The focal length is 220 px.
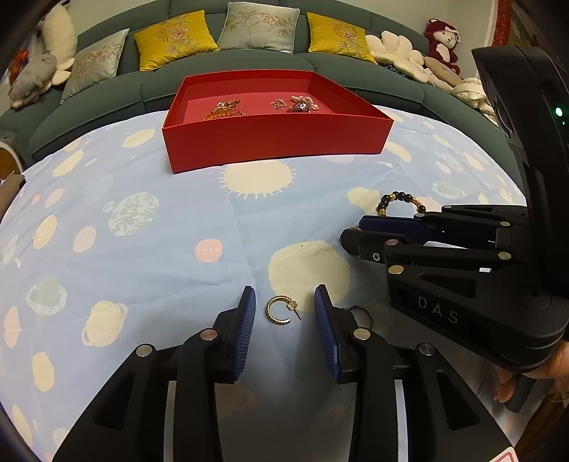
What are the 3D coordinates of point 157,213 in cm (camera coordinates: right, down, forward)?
(-10.4, -2.1, 15.7)

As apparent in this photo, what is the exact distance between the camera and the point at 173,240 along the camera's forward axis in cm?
14.3

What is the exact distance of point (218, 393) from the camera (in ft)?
0.296

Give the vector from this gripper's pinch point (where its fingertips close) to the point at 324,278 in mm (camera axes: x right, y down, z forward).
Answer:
(25, -10, 7)

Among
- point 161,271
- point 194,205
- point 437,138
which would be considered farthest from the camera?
point 437,138

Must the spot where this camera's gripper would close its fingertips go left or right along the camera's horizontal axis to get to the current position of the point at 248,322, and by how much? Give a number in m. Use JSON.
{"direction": "left", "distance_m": 0.018}

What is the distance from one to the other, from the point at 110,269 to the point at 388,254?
181mm

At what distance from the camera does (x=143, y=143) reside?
0.221 metres

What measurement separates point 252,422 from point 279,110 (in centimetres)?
35.7

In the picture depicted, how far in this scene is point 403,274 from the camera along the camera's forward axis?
8.0cm

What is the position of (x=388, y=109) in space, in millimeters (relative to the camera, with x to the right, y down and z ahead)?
(221, -278, 378)

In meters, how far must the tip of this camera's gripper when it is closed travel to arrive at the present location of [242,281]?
0.028

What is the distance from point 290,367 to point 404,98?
4.103ft

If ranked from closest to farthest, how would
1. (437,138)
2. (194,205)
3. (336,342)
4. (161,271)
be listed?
(336,342) < (161,271) < (194,205) < (437,138)

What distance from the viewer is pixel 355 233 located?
0.137 m

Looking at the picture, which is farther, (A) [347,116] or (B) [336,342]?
(A) [347,116]

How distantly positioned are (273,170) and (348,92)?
0.629ft

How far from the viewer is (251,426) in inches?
3.20

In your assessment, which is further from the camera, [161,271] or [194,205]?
[194,205]

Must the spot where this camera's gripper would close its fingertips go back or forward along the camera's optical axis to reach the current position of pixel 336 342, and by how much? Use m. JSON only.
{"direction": "back", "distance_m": 0.055}

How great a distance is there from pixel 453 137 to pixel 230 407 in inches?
24.68

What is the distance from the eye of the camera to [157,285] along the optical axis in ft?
0.401

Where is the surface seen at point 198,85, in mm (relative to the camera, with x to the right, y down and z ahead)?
(-151, -264, 291)

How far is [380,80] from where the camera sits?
2.577ft

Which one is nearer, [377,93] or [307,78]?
[307,78]

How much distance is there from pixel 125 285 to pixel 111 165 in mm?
174

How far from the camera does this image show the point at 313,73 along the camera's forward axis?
329 mm
